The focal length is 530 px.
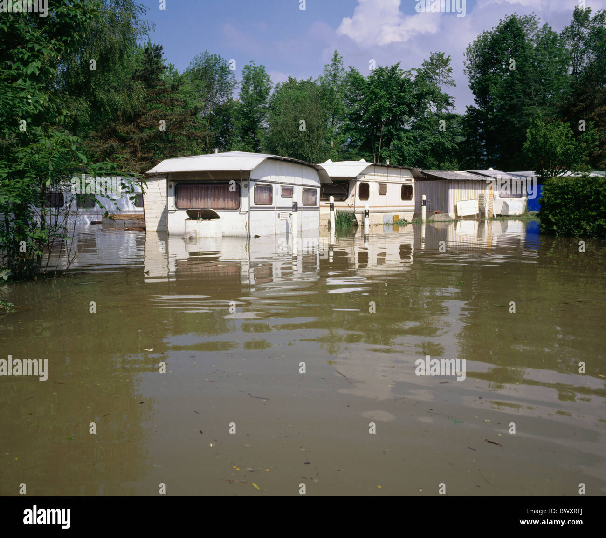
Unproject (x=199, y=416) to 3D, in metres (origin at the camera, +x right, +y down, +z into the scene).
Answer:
(-0.80, 1.14, 4.06)

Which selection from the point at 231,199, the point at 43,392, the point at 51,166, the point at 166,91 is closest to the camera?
the point at 43,392

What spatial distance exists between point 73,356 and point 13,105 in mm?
4950

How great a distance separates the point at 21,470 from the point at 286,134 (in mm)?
43656

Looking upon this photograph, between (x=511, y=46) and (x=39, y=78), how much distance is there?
60040 millimetres

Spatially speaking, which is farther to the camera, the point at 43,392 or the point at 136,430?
the point at 43,392

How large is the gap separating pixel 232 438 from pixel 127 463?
27.9 inches

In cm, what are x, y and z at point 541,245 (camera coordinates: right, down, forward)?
(799, -79, 1756)

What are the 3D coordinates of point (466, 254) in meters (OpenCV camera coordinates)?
(4.69, -0.43, 15.02)

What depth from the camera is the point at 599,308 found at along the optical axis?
25.1ft

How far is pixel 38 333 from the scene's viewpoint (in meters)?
6.36

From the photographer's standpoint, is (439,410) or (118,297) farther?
(118,297)

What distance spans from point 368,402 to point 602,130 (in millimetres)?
48190

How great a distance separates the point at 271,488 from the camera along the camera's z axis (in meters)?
3.09

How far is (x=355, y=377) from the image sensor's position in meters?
4.88

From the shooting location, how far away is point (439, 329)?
6547 millimetres

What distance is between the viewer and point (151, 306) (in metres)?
7.82

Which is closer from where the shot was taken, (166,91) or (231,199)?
(231,199)

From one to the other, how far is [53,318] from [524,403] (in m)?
5.91

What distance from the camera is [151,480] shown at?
319 cm

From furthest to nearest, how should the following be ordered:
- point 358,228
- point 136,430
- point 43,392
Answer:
point 358,228, point 43,392, point 136,430

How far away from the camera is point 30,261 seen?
397 inches

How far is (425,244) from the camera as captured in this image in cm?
1803
